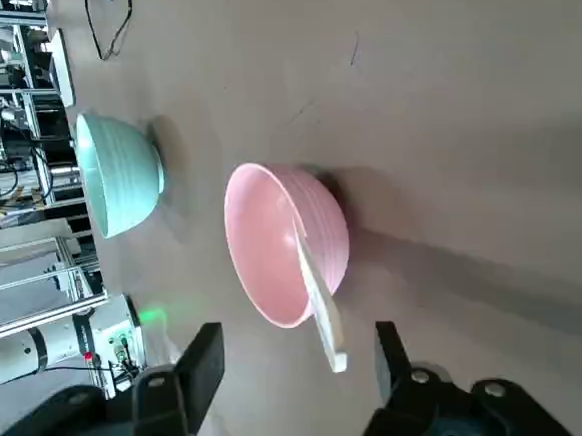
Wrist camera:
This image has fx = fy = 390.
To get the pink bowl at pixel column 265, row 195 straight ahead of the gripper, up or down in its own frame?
up
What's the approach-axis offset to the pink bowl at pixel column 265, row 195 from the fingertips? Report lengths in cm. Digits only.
16.7
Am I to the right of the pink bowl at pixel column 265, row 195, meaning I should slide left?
yes
